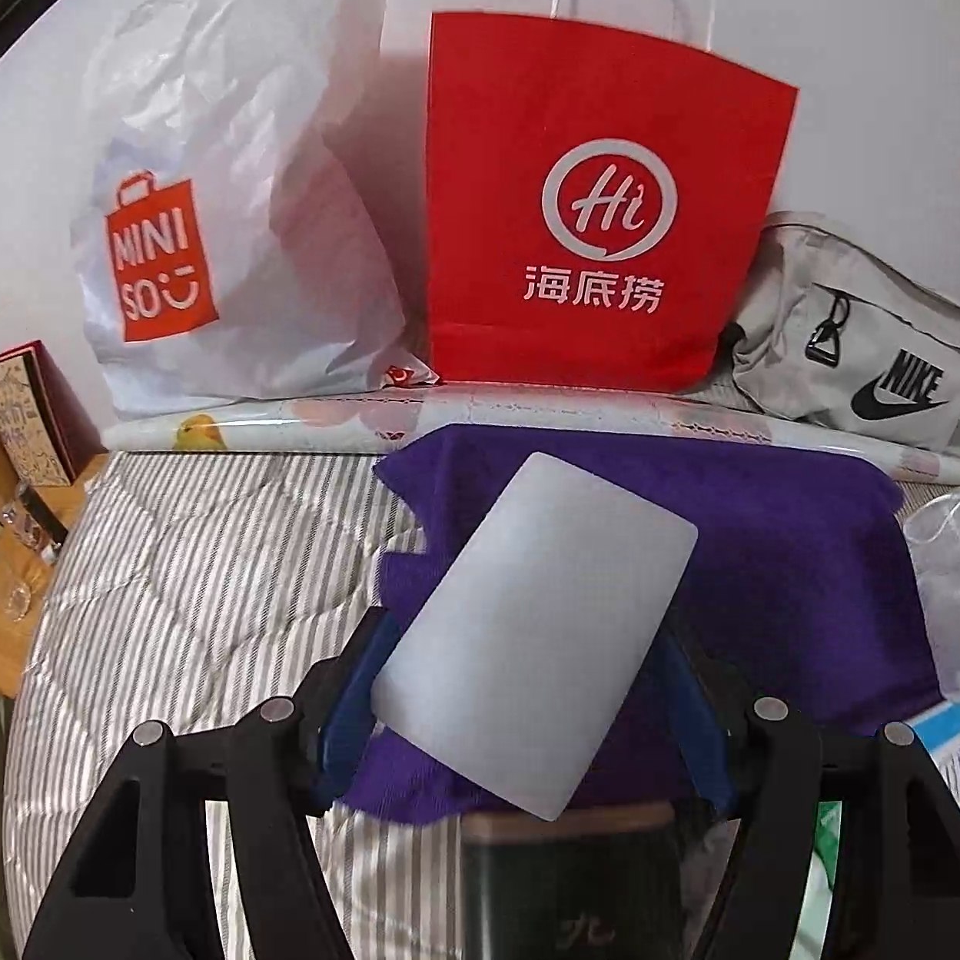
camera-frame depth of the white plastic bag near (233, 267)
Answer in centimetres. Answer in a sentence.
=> The camera sees the white plastic bag near (233, 267) at a depth of 19.7 centimetres.
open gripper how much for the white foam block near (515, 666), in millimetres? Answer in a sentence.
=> The white foam block near (515, 666) is approximately 48 millimetres in width.
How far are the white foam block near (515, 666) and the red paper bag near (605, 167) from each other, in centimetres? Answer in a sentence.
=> The estimated distance from the red paper bag near (605, 167) to the white foam block near (515, 666) is 27.2 centimetres.
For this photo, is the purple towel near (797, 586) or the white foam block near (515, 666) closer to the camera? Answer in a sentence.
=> Weighing the purple towel near (797, 586) against the white foam block near (515, 666) for camera distance, the nearer is the white foam block.
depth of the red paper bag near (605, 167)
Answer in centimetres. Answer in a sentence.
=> The red paper bag near (605, 167) sits 22.9 centimetres from the camera.
